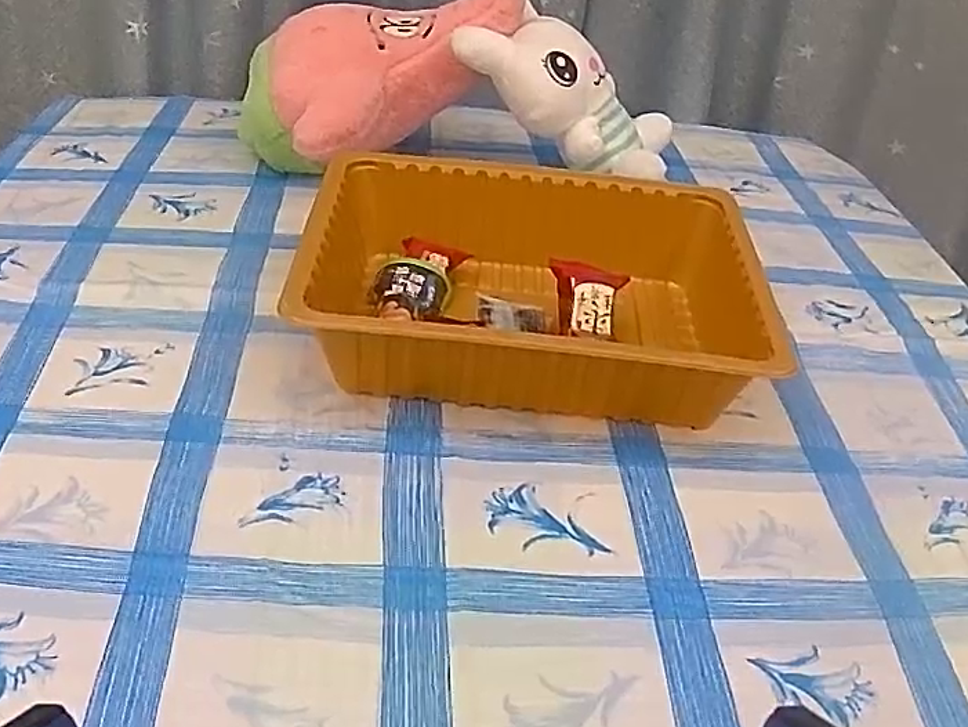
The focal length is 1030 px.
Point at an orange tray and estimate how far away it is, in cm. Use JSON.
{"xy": [698, 315], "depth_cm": 65.5}
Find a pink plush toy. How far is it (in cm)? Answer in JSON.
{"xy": [345, 72], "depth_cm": 74.8}
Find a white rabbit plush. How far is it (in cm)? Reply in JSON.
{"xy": [553, 79], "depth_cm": 74.0}
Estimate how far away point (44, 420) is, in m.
0.54
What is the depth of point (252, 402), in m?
0.56
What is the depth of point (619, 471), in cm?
54.2
